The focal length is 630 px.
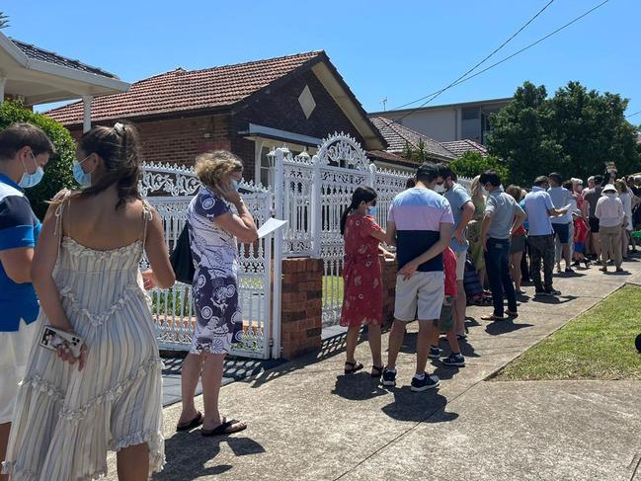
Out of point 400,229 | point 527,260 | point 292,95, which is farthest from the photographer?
point 292,95

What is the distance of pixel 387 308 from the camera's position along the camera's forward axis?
744 cm

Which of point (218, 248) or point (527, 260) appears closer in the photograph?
point (218, 248)

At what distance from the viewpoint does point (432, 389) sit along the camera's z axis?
4913mm

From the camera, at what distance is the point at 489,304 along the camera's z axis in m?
8.50

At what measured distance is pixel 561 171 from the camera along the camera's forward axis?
26.4 metres

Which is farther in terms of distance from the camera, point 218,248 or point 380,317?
point 380,317

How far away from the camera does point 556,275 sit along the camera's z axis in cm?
1108

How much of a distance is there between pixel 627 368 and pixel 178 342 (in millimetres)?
4121

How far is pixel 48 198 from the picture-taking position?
743cm

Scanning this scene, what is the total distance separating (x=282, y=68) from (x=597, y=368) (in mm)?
11385

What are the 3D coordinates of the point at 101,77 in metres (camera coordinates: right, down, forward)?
(-3.96, -2.94, 11.43)

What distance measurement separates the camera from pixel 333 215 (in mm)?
6836

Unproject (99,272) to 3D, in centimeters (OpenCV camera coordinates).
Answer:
(-90, 13, 257)

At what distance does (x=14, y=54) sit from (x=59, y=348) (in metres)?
8.80

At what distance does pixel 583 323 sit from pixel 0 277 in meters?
6.00

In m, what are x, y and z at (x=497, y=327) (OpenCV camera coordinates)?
(1.99, 0.98, 7.12)

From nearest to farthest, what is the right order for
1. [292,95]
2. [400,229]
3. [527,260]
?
[400,229] < [527,260] < [292,95]

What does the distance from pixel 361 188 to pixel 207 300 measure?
1.84 meters

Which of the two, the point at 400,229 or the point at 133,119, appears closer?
the point at 400,229

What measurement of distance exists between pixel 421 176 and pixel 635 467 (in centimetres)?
257

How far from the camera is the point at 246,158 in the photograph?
522 inches

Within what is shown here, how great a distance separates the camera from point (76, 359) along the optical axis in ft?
8.05
